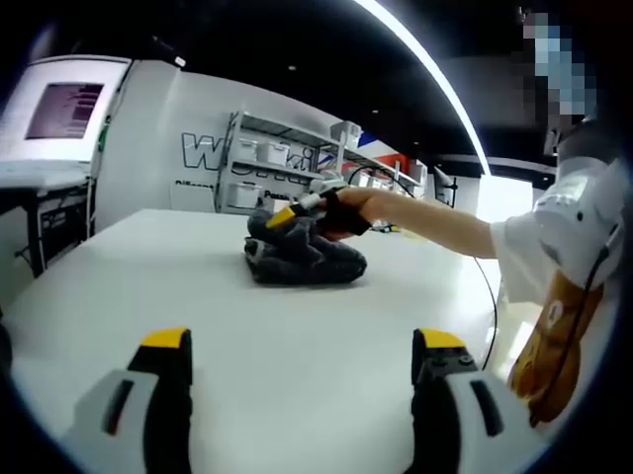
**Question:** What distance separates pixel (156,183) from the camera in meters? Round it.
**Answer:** Approx. 2.1m.

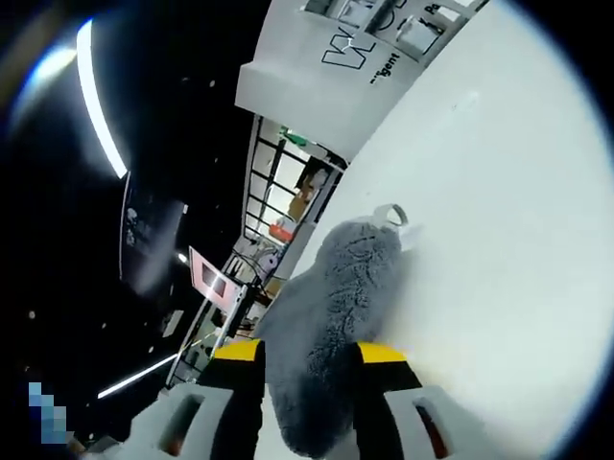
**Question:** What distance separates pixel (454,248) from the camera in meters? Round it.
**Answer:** Approx. 0.1m.

